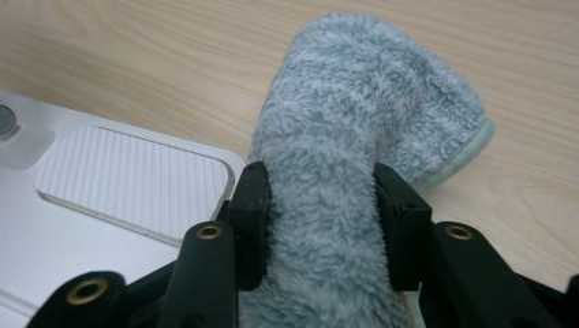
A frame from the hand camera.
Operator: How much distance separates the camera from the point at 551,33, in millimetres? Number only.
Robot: 192
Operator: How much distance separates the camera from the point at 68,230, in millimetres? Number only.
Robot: 134
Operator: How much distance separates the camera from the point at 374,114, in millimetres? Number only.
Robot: 93
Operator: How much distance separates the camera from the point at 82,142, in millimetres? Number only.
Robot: 155
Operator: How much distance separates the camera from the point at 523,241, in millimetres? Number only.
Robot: 125
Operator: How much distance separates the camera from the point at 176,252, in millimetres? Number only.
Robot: 127
